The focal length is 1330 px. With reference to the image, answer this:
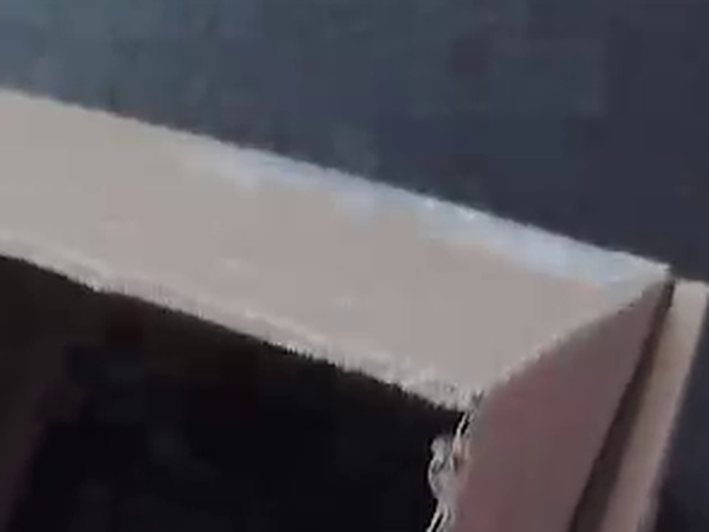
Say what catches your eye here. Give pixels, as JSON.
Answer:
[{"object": "box", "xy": [168, 226]}]

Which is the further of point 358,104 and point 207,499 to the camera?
point 358,104

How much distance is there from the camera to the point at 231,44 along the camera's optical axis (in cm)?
36.5

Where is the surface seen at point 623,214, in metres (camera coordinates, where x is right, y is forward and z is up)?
(0.067, 0.322, 0.014)

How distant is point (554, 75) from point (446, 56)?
0.097 feet

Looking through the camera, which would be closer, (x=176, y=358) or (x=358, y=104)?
(x=176, y=358)

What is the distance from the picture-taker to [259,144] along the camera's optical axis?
0.348 meters

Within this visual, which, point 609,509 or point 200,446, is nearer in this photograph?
point 609,509

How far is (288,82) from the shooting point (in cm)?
35.5

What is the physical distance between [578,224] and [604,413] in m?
0.131

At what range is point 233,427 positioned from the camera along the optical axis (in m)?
0.294

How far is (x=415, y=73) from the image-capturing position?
0.350 m

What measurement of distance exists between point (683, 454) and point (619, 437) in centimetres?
9.5

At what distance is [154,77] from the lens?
36.4 centimetres

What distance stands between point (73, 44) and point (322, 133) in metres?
0.085

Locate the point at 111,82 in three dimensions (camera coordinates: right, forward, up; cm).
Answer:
(-6.8, 36.6, 5.3)

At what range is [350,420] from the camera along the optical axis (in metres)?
0.289

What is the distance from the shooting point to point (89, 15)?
379 millimetres
